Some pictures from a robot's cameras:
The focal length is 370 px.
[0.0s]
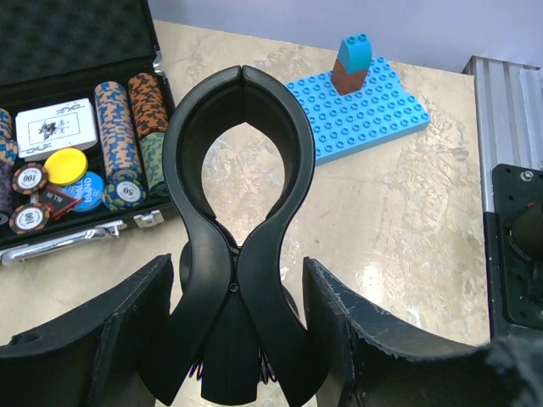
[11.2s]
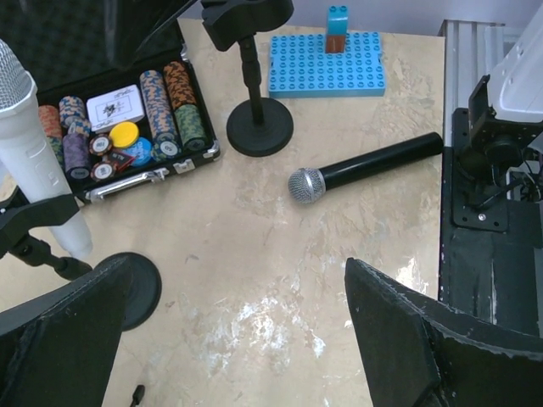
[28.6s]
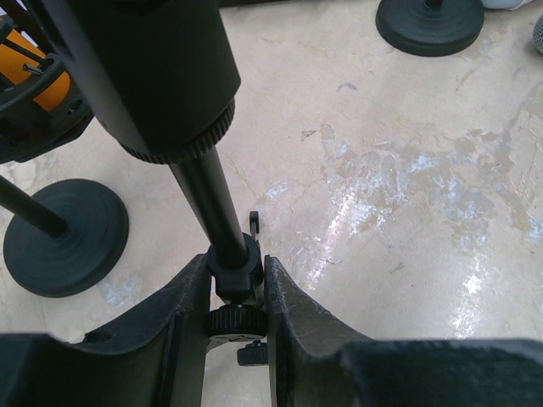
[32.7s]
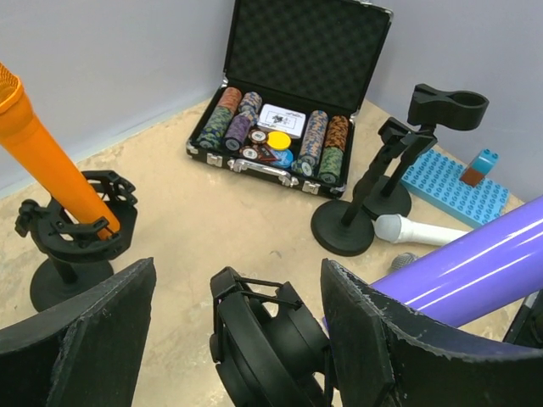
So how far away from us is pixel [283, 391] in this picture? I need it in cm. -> About 14.2 cm
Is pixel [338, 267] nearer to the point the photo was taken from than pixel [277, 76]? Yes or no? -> Yes
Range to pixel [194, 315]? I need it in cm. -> About 51.1 cm
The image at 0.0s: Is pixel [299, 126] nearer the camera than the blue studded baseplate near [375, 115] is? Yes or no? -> Yes
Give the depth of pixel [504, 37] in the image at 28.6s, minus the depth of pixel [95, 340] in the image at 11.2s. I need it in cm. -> 28.2 cm
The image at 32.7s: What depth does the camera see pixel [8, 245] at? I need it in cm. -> About 52.6 cm
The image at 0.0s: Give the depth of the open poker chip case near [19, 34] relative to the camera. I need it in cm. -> About 41.7 cm
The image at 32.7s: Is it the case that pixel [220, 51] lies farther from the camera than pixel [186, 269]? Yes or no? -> Yes
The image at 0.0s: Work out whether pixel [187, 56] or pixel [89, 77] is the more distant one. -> Pixel [187, 56]
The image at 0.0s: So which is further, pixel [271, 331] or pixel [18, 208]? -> Pixel [18, 208]
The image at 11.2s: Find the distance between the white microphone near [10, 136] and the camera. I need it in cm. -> About 23.0 cm
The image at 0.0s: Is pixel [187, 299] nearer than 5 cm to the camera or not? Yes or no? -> No
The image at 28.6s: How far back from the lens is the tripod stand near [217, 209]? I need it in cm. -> About 10.5 cm
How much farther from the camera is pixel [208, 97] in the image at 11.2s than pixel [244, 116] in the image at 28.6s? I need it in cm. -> 27.0 cm
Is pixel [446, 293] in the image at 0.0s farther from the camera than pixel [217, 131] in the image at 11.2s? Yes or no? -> No
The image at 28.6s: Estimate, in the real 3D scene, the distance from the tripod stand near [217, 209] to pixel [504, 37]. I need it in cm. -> About 42.5 cm
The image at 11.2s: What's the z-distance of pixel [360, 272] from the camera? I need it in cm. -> About 12.8 cm
